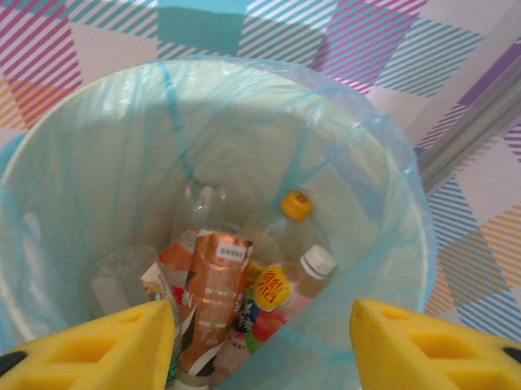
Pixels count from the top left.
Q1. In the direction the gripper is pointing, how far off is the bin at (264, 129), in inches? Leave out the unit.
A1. 9.7

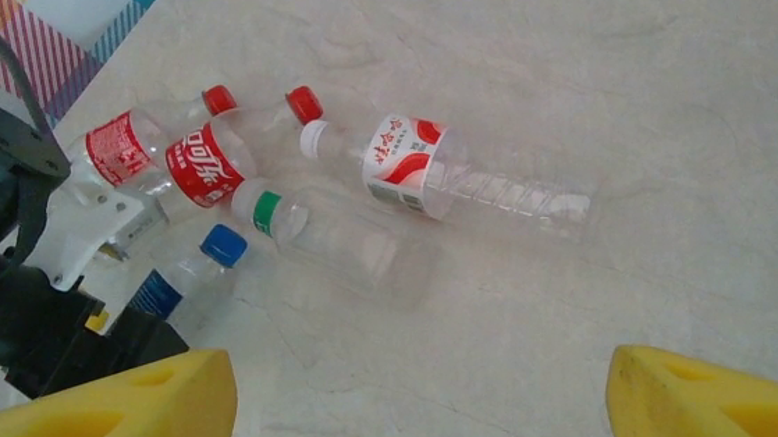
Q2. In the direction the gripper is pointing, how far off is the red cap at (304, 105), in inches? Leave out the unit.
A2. 13.9

